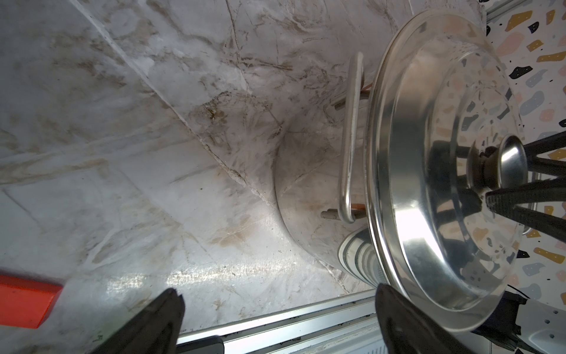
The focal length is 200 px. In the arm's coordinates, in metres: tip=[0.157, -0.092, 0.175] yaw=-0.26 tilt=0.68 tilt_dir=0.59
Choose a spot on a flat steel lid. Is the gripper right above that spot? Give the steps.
Flat steel lid: at (428, 214)
Going straight down, the gripper lands at: (215, 231)
Gap right in the image ≈ 0.105 m
Gap up in the image ≈ 0.032 m
Image right, in the arm's axes = (cos(yaw), sin(yaw)) = (cos(-0.26), sin(-0.26)) = (0.966, -0.257)
Image up, in the arm's axes = (-sin(yaw), cos(yaw)) = (0.257, 0.966)
Move = gap right × image right + gap up × image up = 0.105 × (0.966, -0.257) + 0.032 × (0.257, 0.966) = (0.110, 0.004) m
Goal = tip + move = (0.157, -0.092) + (0.110, 0.004) = (0.267, -0.088) m
Length of the move = √(0.110² + 0.004²) = 0.110 m
Lined up (within 0.02 m)? 0.110 ≥ 0.02, so no
